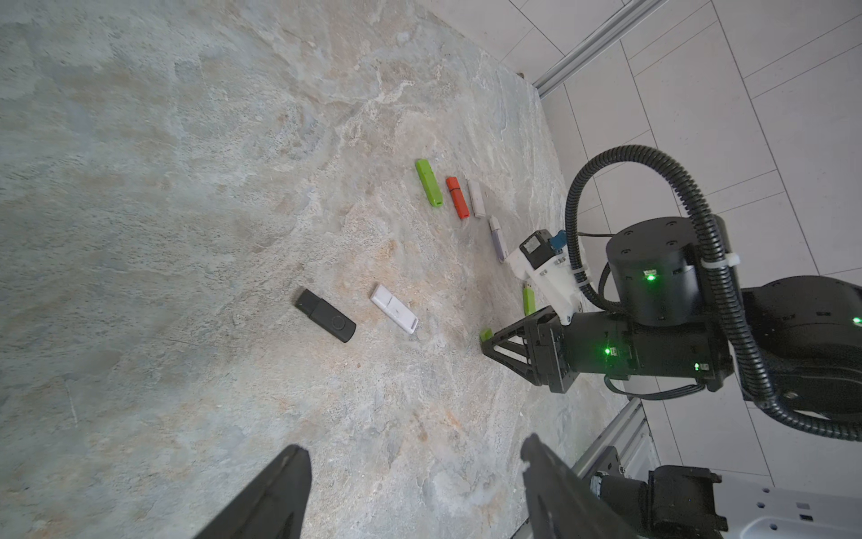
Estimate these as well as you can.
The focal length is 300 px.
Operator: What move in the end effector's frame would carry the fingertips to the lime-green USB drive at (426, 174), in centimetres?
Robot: 1.0 centimetres right, 3.2 centimetres up, 32.0 centimetres forward
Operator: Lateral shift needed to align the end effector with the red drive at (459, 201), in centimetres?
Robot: 5.4 centimetres right
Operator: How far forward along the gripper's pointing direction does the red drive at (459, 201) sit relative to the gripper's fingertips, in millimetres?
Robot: ~338 millimetres
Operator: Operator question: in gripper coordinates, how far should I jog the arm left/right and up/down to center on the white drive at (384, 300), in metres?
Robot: 0.032 metres left, 0.055 metres down
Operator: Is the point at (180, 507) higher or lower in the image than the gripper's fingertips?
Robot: lower
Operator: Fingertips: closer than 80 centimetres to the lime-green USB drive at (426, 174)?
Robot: yes
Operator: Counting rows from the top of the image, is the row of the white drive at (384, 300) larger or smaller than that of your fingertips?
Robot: smaller
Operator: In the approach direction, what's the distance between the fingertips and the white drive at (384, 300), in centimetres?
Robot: ~18.5 centimetres
